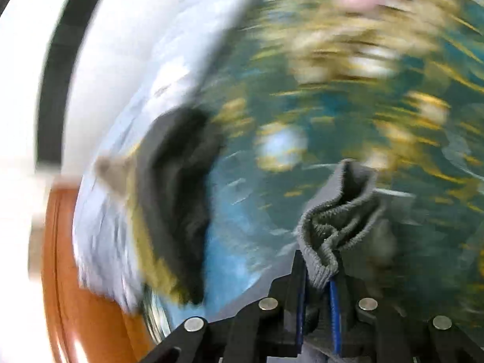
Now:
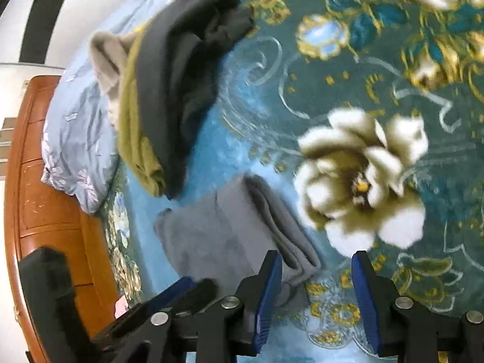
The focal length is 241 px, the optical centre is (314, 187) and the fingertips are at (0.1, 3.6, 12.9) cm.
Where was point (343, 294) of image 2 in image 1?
out of view
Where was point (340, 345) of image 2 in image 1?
out of view
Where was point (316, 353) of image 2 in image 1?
out of view
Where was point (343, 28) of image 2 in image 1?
[294, 132]
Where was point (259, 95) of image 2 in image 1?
[242, 213]
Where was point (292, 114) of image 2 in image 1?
[269, 231]
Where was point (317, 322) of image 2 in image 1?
out of view
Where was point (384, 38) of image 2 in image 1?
[334, 133]
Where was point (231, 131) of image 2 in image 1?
[228, 247]
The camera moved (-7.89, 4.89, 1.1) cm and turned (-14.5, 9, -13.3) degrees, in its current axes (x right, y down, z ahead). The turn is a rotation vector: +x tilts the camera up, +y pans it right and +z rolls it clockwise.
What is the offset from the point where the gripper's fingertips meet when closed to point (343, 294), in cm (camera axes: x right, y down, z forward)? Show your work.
Match in image 1: out of view, so can't triangulate
Estimated depth ≈ 25.7 cm
Right of the camera ≈ 3.3 cm
Down from the camera ≈ 12.4 cm
Offset = (right, down, depth) - fingertips = (3.3, 12.4, 25.7) - (0.1, 3.6, 12.9) = (3.2, 8.8, 12.8) cm
Would the fingertips close on that exact spot? no
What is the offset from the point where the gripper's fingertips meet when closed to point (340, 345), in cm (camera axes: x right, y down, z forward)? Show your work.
Match in image 1: out of view, so can't triangulate
Estimated depth ≈ 25.7 cm
Right of the camera ≈ 3.3 cm
Down from the camera ≈ 20.2 cm
Offset = (right, down, depth) - fingertips = (3.3, 20.2, 25.7) - (0.1, 3.6, 12.9) = (3.2, 16.6, 12.8) cm
Would the fingertips close on that exact spot? no
